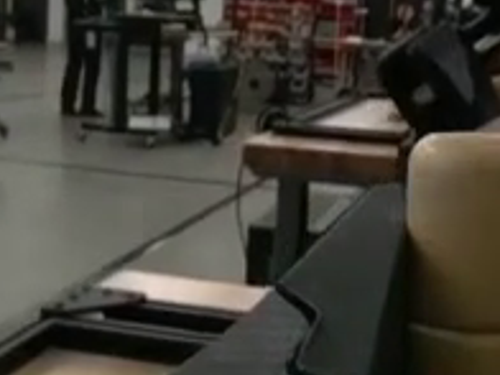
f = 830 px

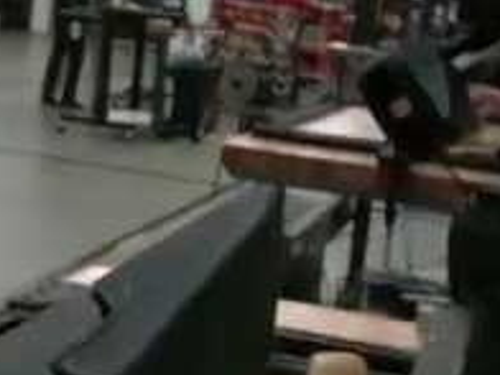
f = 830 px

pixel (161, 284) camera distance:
0.08 metres
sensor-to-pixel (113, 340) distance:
0.07 metres
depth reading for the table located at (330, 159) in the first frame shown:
1.65 metres
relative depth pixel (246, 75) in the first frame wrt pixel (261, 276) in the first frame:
3.19 metres
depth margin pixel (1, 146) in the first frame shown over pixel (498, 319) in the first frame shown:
5.46 metres
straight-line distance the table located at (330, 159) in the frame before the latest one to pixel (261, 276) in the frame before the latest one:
0.84 metres
